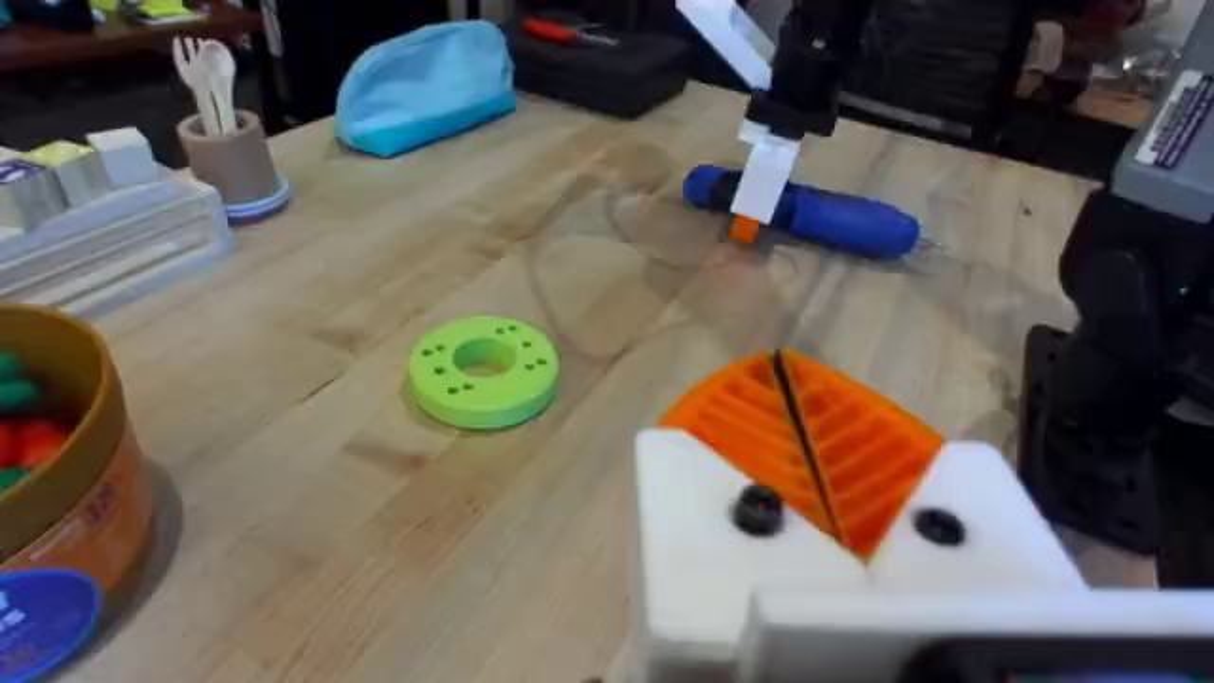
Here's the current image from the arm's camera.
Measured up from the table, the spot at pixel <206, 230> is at 22 mm.
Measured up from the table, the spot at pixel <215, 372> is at 0 mm.
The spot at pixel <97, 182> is 62 mm above the table.
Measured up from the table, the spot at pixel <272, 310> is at 0 mm.
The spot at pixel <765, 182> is 62 mm above the table.
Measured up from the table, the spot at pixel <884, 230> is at 35 mm.
